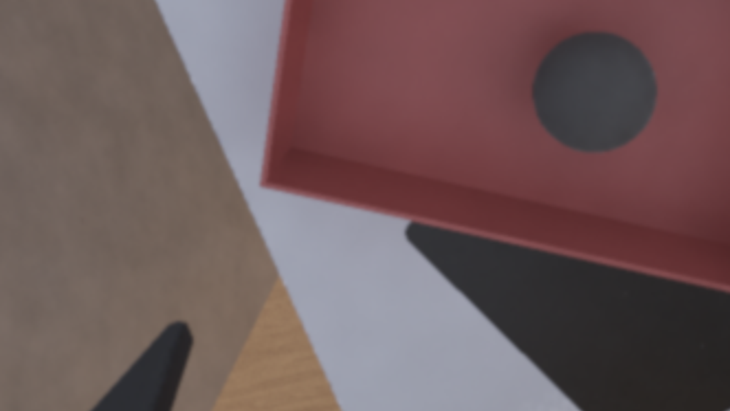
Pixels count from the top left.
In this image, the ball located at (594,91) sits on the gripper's right.
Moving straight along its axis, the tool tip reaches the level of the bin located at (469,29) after twenty-nine centimetres.
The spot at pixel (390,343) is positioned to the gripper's left.
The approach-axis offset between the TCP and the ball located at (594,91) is twenty-two centimetres.
